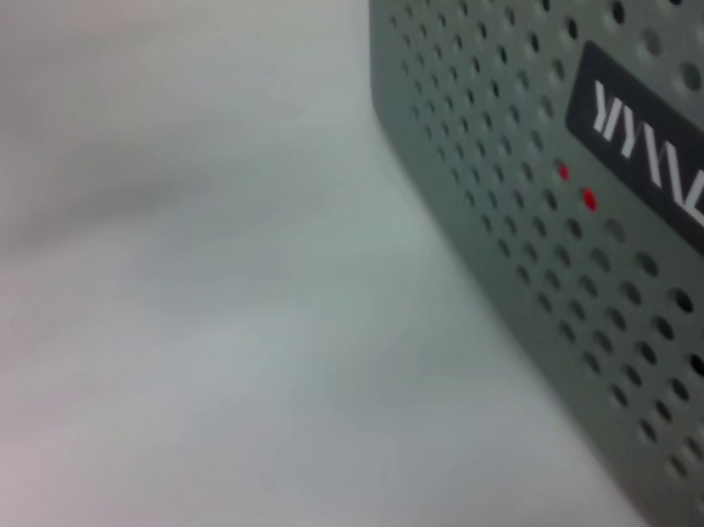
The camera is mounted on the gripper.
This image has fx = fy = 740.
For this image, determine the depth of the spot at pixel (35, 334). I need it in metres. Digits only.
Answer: 0.240
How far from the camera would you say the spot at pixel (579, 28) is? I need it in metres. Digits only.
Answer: 0.151
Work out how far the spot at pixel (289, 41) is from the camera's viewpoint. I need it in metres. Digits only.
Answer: 0.329
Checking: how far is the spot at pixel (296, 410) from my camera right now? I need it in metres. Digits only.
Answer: 0.224
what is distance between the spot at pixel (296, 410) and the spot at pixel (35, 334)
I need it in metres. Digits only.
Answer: 0.089
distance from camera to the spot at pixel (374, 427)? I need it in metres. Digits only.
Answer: 0.220
